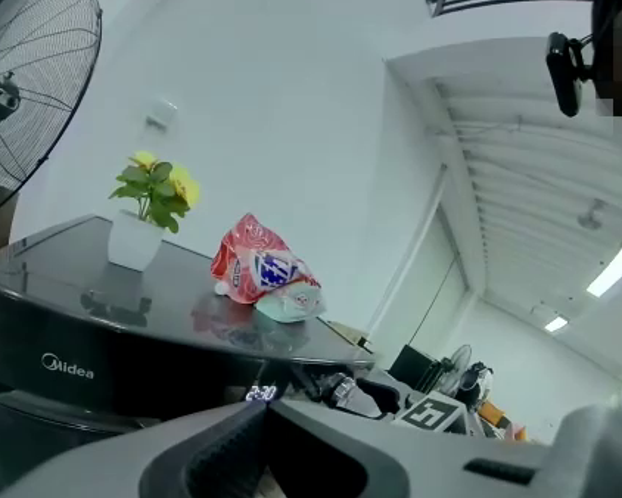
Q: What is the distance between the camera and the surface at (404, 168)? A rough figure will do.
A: It's 6 ft away.
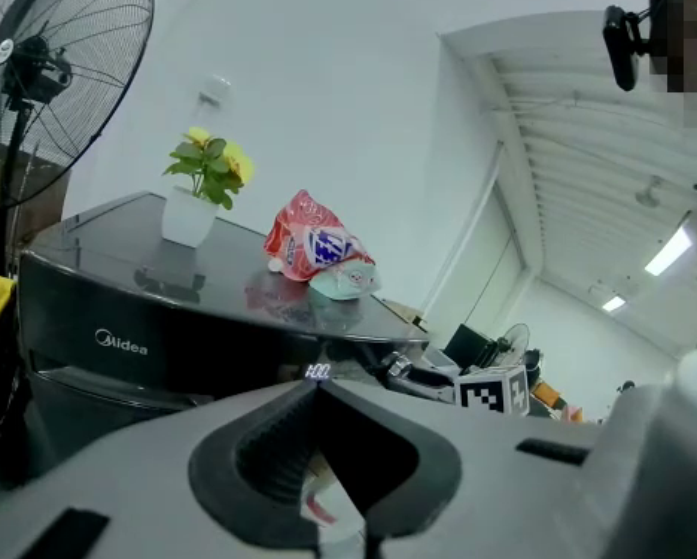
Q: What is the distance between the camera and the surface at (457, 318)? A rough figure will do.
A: It's 10 ft away.
